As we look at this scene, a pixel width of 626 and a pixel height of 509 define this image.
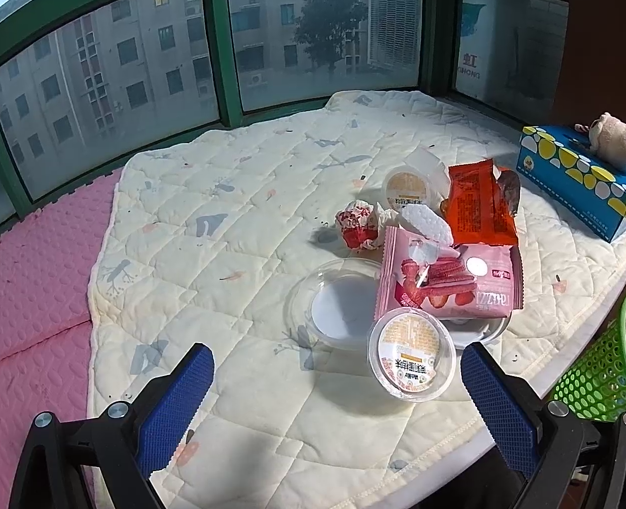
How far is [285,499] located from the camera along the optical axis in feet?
0.512

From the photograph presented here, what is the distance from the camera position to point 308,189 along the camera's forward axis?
1.404 feet

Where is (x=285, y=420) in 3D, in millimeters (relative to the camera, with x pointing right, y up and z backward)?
(-22, -121, -202)

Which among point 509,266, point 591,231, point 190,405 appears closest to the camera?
point 190,405

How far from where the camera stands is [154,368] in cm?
23.7

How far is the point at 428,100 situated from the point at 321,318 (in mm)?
695

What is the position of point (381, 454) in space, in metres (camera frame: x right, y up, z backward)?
(0.045, -0.138, -0.175)

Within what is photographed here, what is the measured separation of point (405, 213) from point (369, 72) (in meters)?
0.678

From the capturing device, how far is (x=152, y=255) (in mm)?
349

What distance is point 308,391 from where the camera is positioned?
21.9cm

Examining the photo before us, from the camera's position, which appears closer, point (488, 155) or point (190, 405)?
point (190, 405)

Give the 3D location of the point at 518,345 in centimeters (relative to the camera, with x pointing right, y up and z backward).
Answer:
(18.0, -8.0, -21.8)

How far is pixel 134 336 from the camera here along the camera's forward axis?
26.2cm

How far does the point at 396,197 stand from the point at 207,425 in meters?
0.315

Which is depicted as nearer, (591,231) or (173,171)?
(591,231)

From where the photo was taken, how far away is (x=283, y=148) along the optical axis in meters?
0.541

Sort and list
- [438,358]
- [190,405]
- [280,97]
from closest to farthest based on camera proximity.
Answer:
[190,405] < [438,358] < [280,97]

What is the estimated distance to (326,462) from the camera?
17.6cm

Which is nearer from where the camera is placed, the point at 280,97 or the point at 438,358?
the point at 438,358

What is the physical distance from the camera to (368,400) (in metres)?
0.208

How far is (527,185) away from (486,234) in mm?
223

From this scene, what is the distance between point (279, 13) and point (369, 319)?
698 mm

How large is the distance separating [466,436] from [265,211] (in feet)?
1.114
